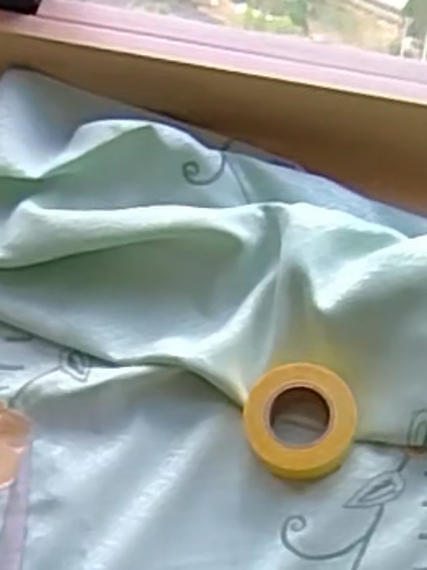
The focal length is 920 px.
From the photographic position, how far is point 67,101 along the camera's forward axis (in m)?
0.69

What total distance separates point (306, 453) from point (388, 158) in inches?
9.55

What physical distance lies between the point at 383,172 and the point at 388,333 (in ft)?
0.55

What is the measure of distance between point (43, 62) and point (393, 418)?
354 millimetres

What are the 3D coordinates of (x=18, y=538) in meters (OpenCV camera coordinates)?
(-0.118, 0.152, 0.551)

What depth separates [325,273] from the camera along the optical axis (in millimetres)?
584

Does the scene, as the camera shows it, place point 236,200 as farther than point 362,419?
Yes

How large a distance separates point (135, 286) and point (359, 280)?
15.1cm

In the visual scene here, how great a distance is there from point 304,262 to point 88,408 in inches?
6.48

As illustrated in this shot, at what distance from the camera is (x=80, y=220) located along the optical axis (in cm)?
60.9

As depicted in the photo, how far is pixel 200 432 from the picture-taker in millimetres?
566

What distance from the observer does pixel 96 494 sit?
560 mm

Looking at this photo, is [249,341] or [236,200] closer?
[249,341]

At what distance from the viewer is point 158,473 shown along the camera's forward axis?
55.9cm

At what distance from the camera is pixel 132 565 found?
53.2 centimetres

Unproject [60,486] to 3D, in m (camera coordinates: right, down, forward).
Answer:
(-0.094, 0.124, 0.566)

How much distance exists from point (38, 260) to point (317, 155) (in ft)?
0.71

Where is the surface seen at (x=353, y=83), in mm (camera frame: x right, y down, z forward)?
(93, -132, 629)

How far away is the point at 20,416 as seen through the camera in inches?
23.20

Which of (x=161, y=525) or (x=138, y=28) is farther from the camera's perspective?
(x=138, y=28)

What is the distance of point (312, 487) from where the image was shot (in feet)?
1.78
